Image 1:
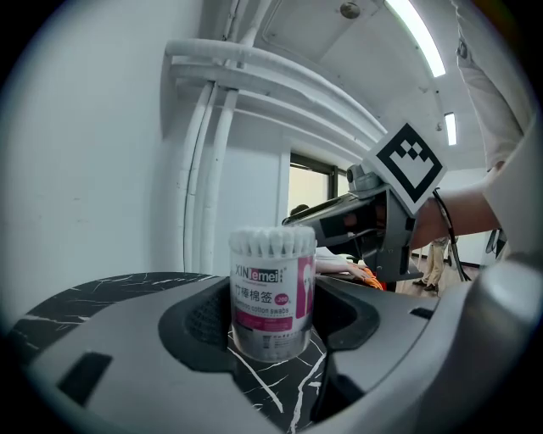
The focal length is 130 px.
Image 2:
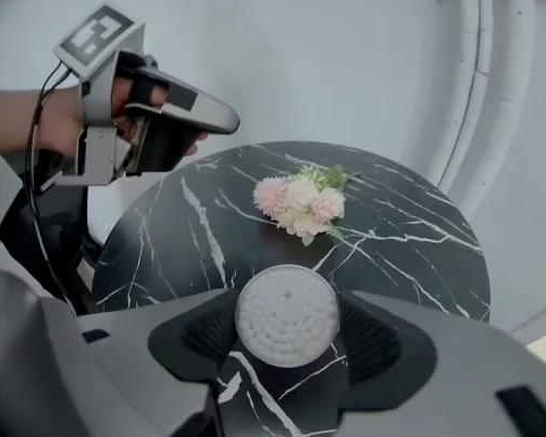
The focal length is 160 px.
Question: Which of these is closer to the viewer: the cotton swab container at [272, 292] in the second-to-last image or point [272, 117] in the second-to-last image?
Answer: cotton swab container at [272, 292] in the second-to-last image

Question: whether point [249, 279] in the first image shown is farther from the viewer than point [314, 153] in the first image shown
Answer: no

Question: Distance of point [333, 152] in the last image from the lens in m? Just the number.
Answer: 0.532

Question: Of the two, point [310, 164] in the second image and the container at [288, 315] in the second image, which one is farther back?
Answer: point [310, 164] in the second image

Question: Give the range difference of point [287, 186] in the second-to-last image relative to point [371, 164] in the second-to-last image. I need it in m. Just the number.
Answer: 1.143

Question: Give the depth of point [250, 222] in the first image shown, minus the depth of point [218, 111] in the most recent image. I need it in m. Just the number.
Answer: 0.961

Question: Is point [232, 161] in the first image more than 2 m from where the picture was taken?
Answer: no

